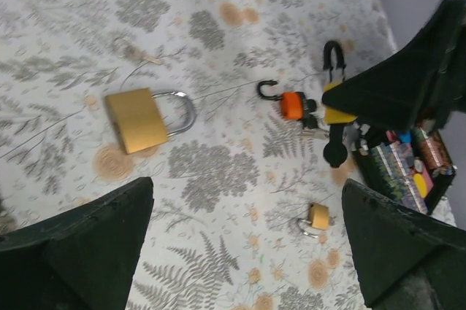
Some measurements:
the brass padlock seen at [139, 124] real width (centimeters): 6.5
